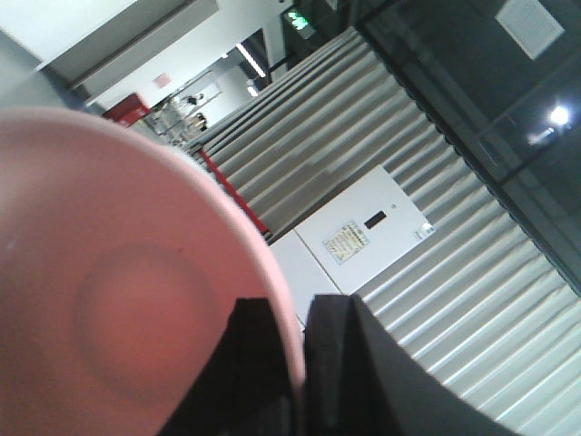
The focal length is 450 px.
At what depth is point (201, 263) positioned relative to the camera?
0.502ft

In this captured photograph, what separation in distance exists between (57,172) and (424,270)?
3.030 m

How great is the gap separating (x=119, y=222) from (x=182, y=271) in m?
0.027

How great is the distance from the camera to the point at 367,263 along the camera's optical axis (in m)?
2.923

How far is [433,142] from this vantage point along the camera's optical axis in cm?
324.9

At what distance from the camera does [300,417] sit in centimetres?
8.7

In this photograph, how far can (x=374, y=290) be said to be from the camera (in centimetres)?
295.3

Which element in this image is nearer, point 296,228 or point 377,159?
point 296,228

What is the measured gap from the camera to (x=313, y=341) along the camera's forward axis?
0.097 m

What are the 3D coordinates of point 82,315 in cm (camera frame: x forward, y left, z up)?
(16.1, 7.4, -3.9)

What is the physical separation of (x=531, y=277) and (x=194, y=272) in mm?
3275

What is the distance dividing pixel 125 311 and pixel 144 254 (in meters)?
0.022

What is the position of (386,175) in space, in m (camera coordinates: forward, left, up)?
(3.036, -0.667, 0.215)

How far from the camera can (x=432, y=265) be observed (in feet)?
9.758

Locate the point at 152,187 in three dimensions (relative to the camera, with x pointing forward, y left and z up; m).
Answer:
(0.135, 0.041, 0.006)

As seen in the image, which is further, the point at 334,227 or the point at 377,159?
the point at 377,159

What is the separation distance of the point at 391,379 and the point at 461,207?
124.80 inches

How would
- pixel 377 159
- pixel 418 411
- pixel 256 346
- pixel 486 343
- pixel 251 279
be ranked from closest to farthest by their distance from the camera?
pixel 418 411
pixel 256 346
pixel 251 279
pixel 486 343
pixel 377 159

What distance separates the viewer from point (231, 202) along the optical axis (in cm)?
10.0

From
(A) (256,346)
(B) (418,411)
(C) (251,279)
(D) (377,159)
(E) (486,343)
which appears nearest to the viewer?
(B) (418,411)

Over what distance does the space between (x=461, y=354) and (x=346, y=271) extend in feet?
2.925

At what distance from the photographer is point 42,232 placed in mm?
147

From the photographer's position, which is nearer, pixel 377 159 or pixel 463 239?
pixel 463 239
